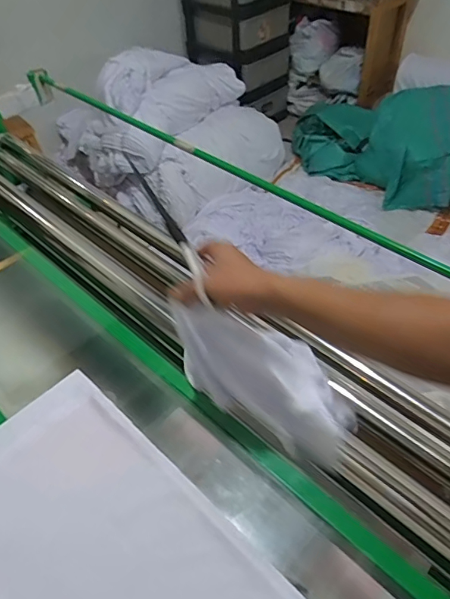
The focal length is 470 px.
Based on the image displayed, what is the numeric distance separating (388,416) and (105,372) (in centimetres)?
65.8

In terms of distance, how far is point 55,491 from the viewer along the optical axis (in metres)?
0.63

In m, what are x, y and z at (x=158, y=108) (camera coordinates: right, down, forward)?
(-0.300, -0.856, 2.127)

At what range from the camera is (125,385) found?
1.15 metres

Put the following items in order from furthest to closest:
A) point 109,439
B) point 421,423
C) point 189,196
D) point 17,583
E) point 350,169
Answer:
1. point 350,169
2. point 189,196
3. point 421,423
4. point 109,439
5. point 17,583

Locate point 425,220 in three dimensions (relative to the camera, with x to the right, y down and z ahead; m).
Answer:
(0.941, -0.368, 2.219)

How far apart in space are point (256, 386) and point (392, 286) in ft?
4.18

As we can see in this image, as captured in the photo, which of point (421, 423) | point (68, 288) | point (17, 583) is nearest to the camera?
point (17, 583)

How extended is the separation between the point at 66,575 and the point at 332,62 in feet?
8.99

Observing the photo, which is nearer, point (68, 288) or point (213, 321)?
point (213, 321)

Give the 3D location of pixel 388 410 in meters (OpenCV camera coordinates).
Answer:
(0.295, 0.201, 0.852)

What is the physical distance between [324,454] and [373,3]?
2411mm

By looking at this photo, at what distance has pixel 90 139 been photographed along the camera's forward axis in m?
2.12

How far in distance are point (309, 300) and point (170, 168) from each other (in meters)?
1.72

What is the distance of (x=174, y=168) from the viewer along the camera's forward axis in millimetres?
2114

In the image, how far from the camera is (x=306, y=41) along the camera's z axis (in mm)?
2556

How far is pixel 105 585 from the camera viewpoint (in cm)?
57.0

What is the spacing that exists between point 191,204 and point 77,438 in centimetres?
163.6

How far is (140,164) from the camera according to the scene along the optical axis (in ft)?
6.79

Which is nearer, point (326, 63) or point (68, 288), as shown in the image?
point (68, 288)

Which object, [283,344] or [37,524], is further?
[283,344]

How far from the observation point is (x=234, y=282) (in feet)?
1.83

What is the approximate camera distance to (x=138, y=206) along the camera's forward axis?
227.8 centimetres
